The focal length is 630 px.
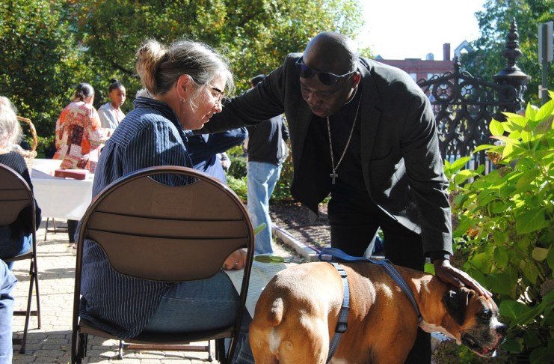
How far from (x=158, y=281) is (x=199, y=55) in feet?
3.15

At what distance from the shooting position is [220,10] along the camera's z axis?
16.0 metres

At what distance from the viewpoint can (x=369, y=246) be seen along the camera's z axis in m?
3.22

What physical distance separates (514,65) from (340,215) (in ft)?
23.5

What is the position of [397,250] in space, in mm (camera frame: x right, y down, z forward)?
(587, 334, 3070)

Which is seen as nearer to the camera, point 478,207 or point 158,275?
point 158,275

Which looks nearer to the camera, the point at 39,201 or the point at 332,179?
the point at 332,179

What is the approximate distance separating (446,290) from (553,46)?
9334mm

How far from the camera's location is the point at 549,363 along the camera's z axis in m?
2.91

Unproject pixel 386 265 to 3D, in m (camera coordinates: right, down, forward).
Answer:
(0.43, 0.33, 2.46)

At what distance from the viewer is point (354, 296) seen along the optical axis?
2260 millimetres

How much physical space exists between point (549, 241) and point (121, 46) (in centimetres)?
1752

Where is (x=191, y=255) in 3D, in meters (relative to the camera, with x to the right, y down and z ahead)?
(-0.31, 0.26, 2.24)

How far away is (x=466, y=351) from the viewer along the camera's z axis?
3166 millimetres

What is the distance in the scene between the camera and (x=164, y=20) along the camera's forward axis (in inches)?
652

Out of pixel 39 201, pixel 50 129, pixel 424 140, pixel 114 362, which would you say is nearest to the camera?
pixel 424 140

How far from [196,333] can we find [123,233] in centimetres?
47

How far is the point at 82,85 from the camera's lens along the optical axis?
8531 millimetres

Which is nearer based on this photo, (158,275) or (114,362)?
(158,275)

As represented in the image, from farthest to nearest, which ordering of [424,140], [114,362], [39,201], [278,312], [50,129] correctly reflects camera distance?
[50,129], [39,201], [114,362], [424,140], [278,312]

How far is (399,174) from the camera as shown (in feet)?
9.91

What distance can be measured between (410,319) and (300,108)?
1108 millimetres

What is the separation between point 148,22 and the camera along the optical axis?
56.7 ft
